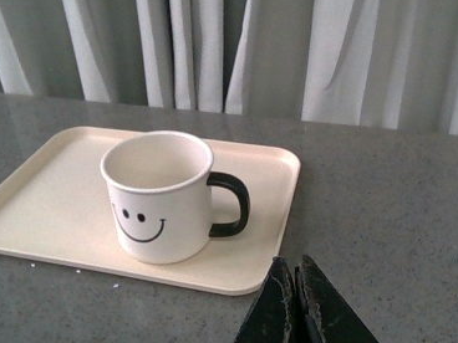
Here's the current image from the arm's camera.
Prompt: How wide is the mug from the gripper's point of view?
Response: 4.1 inches

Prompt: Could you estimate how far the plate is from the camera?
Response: I'd estimate 20.0 inches.

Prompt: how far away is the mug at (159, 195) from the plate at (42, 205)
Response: Approximately 7.7 inches.

